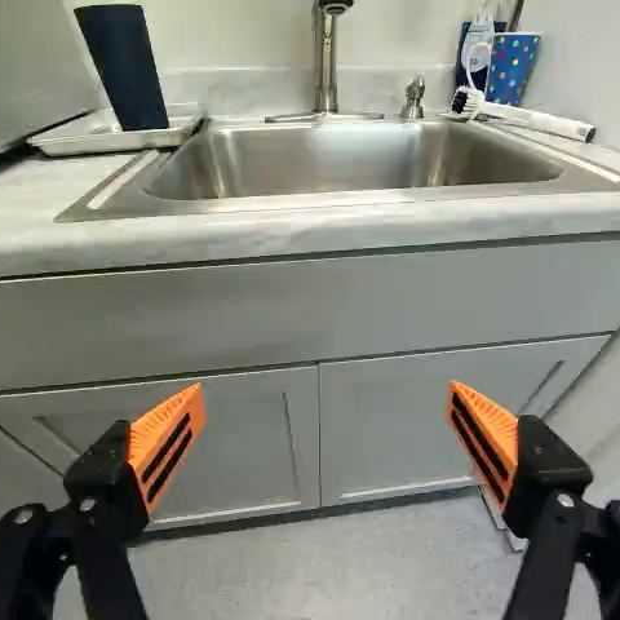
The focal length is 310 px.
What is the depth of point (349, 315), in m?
0.38
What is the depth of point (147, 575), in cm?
77.2
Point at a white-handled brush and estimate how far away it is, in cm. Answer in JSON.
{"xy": [470, 103], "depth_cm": 62.7}
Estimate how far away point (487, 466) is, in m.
0.14
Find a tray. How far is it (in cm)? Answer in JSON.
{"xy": [100, 136], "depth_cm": 45.8}
